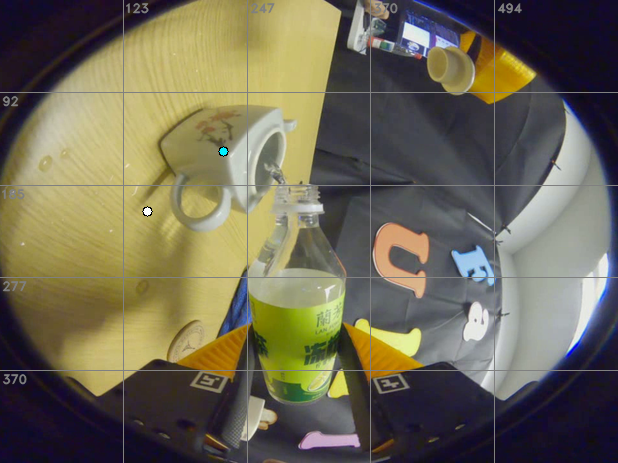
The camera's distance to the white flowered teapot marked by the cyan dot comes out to 9.4 cm.
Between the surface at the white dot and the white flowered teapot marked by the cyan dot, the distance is 9.4 cm.
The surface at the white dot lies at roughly 12.6 cm from the camera.
